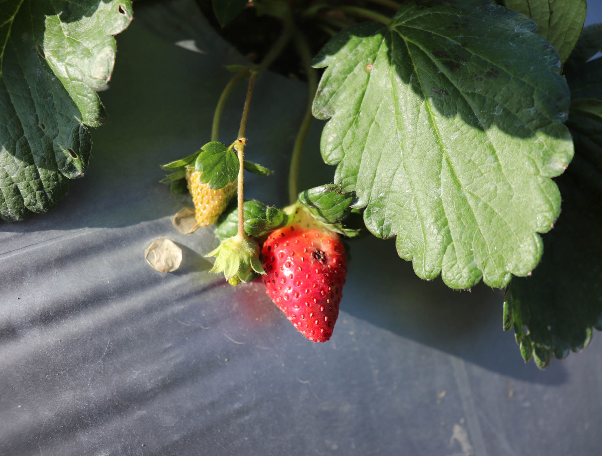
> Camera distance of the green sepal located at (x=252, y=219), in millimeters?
163 millimeters
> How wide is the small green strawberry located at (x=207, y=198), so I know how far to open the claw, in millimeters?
14 millimeters
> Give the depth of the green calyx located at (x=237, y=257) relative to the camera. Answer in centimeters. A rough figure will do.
16 centimeters
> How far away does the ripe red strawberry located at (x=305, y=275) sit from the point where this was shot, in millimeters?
164 millimeters
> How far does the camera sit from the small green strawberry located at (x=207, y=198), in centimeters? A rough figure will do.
16 centimeters
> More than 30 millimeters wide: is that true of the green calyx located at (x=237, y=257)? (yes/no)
No
